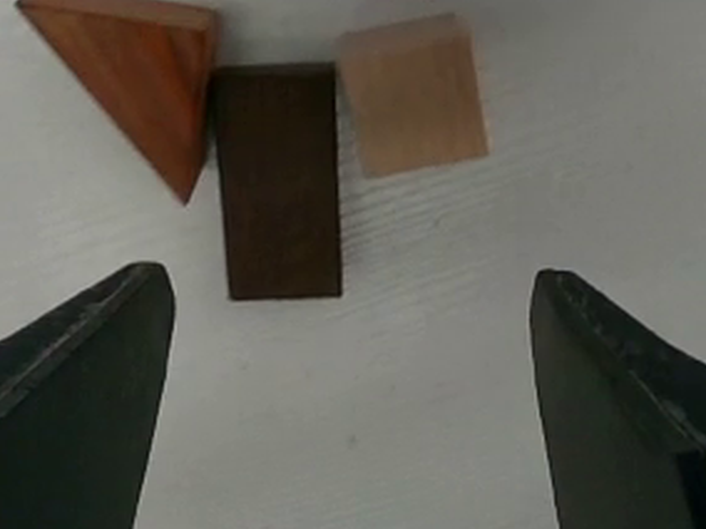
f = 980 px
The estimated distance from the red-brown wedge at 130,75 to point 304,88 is 41 mm.
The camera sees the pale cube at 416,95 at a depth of 215 mm.
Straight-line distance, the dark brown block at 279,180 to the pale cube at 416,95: 43 mm.
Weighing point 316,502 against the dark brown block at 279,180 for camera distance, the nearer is the dark brown block at 279,180.
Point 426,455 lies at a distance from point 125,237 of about 107 mm.
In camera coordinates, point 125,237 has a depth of 259 mm.
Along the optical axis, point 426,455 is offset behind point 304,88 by 58 mm.
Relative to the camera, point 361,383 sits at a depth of 278 mm.
